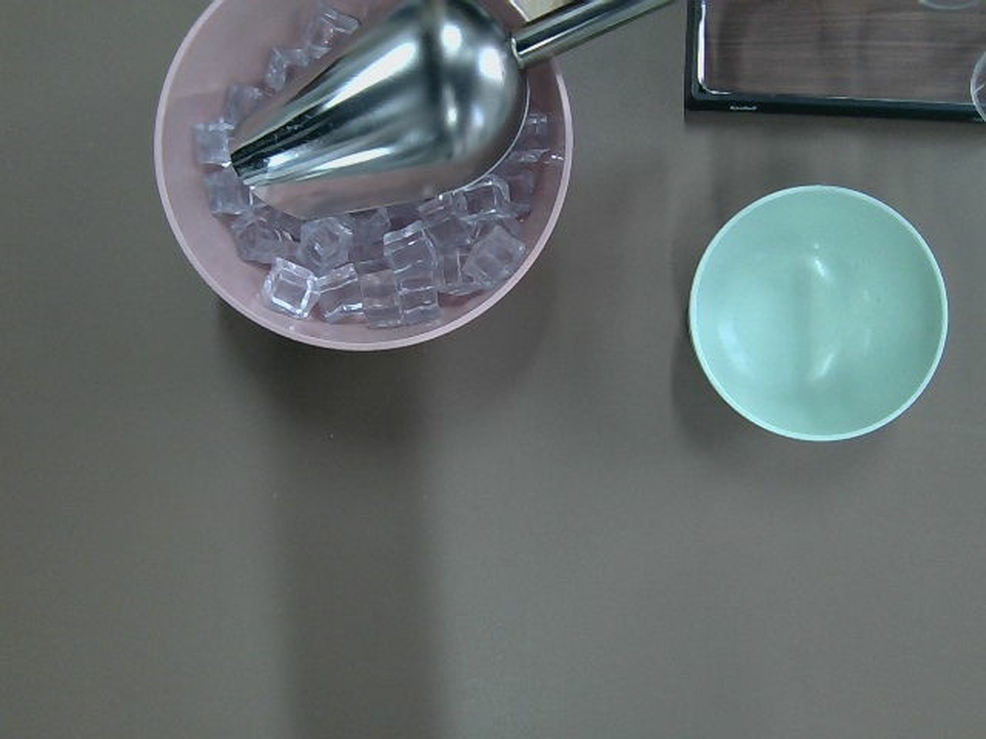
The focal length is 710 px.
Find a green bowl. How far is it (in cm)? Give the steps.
Pixel: (820, 304)
Endpoints: (818, 187), (818, 439)
Size in the image = 439 - 187 = 252 px
Actual size ≈ 13.5 cm
Distance from the camera = focal length * actual size / size in the image = 710 * 13.5 / 252 = 38.0 cm
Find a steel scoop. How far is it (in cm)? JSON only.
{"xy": [416, 111], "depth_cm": 32.4}
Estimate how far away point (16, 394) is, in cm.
43.2
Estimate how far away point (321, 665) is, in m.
0.42
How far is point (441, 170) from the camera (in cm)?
33.8
